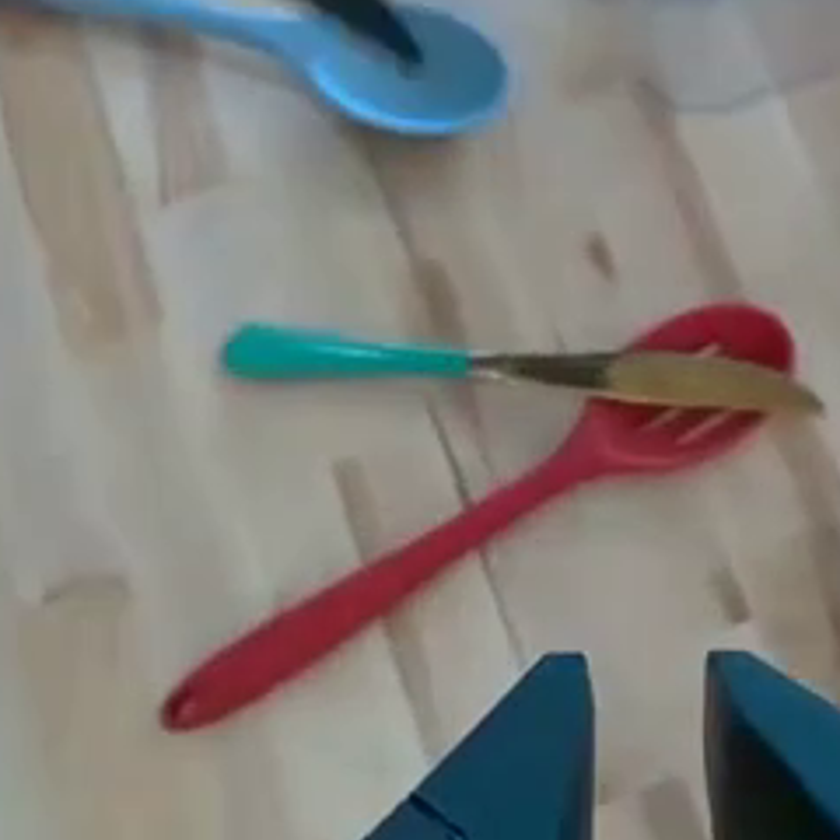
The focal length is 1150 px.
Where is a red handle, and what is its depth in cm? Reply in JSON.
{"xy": [348, 607], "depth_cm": 41.9}
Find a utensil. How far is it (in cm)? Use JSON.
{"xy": [435, 99], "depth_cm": 45.4}
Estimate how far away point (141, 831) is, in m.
0.419
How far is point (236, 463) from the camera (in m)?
0.444
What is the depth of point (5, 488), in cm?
44.6
